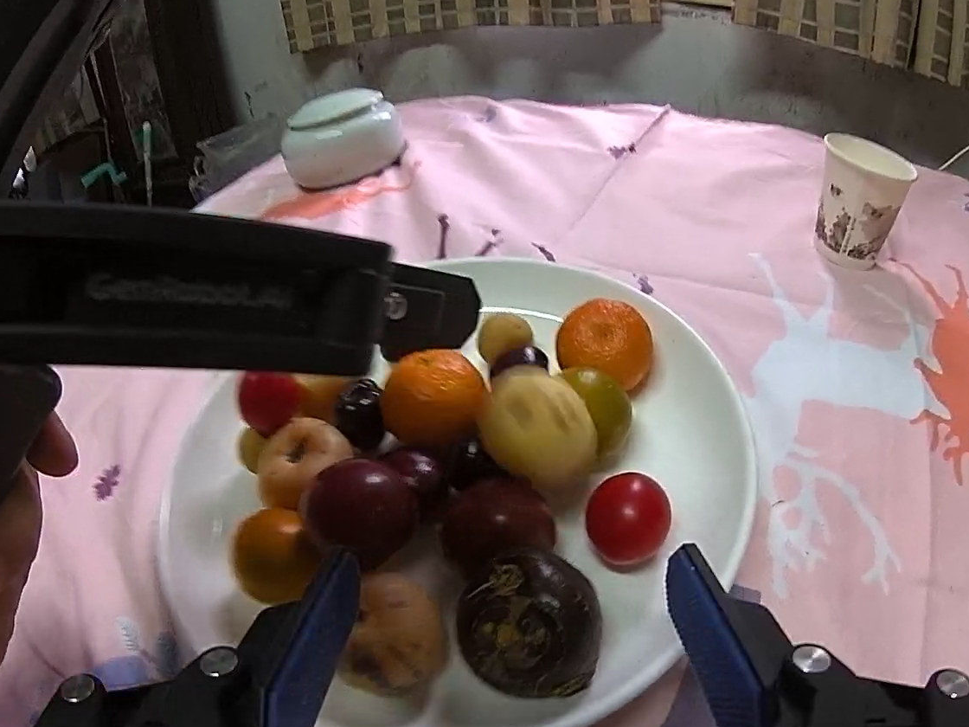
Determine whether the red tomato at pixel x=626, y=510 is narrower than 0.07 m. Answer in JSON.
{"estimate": true}
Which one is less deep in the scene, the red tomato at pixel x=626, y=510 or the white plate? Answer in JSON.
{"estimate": "red tomato"}
